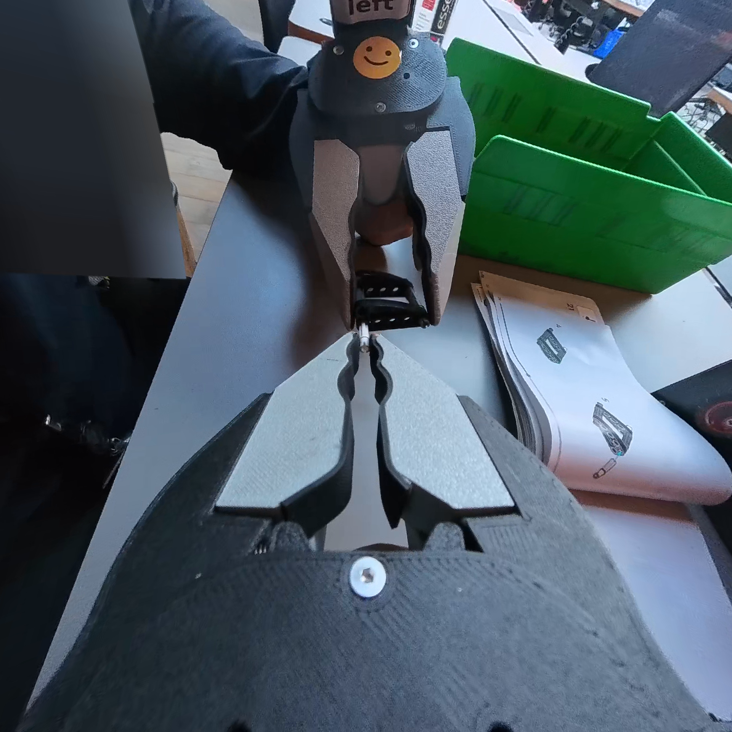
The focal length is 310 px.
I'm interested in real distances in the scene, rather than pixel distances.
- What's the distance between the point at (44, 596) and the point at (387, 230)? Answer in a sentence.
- The actual distance between the point at (44, 596) and the point at (387, 230) is close to 14.4 inches.
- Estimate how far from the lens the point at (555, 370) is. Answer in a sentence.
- The z-distance from the camera to the point at (555, 370) is 9.2 inches.
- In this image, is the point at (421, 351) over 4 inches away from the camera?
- Yep
